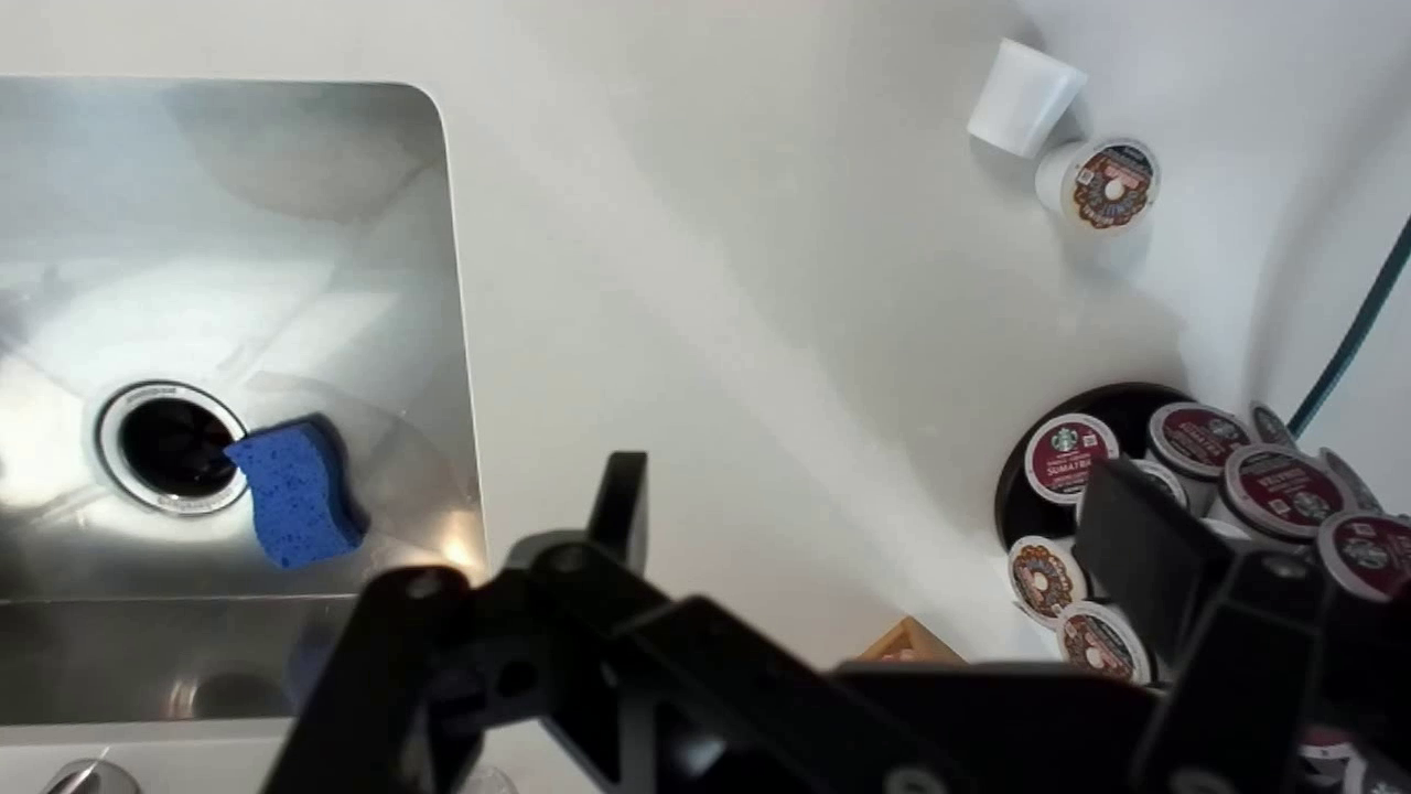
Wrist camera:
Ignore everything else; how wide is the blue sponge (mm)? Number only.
61
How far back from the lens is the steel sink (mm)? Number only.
443
